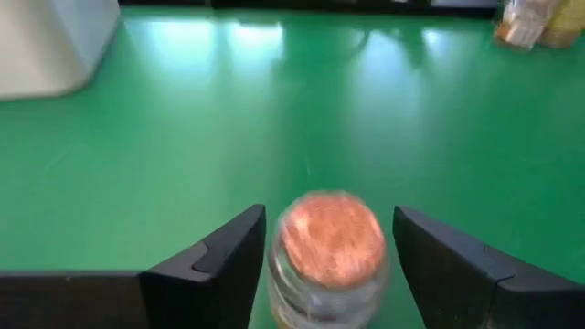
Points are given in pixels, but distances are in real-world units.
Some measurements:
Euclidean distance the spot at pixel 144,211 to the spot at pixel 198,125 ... 7 centimetres.
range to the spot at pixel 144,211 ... 16 centimetres.
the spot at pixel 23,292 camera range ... 4 centimetres.
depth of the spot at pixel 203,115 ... 22 centimetres.
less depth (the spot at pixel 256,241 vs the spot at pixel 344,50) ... The spot at pixel 256,241.
